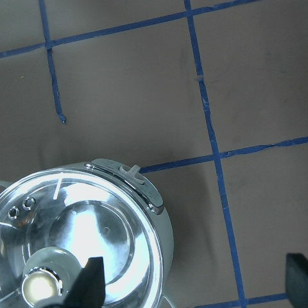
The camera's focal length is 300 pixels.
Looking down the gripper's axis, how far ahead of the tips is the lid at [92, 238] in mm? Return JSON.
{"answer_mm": 286}

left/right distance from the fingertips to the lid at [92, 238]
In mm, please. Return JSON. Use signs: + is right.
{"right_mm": -132}

